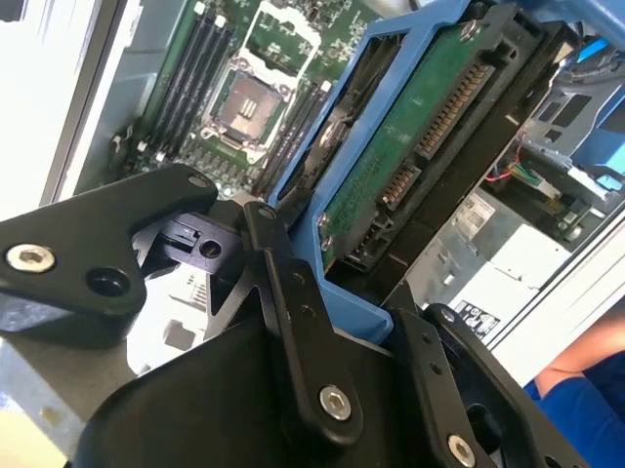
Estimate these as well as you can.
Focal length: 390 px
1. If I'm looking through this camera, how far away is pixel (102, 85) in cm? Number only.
25.9
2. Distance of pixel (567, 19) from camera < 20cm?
Yep.
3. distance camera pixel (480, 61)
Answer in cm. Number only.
10.2
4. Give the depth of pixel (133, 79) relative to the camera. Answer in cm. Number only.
33.8
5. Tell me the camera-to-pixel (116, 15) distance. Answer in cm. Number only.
24.1
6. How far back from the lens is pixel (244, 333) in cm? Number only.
8.0
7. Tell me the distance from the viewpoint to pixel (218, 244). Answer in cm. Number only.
11.2
